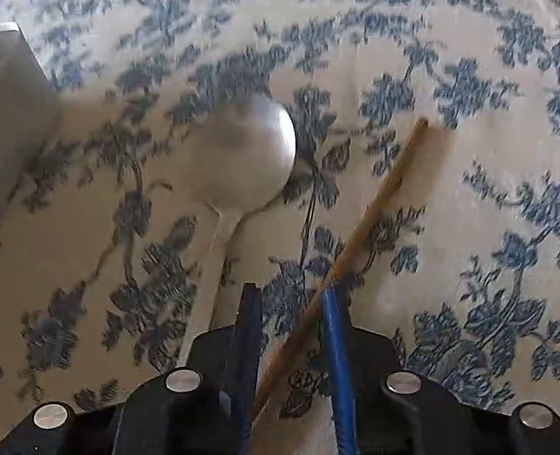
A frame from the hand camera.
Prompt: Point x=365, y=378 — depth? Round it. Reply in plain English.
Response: In this image, the depth of point x=365, y=378 is roughly 9 cm.

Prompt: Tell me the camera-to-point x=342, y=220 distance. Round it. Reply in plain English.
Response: Point x=342, y=220 appears at a camera distance of 16 cm.

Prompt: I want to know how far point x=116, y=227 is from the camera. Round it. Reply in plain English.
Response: From where the picture was taken, point x=116, y=227 is about 17 cm away.

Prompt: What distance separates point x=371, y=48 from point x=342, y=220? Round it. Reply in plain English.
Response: The actual distance between point x=371, y=48 and point x=342, y=220 is close to 11 cm.

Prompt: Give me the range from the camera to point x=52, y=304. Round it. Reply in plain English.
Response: Seen from the camera, point x=52, y=304 lies at a depth of 15 cm.

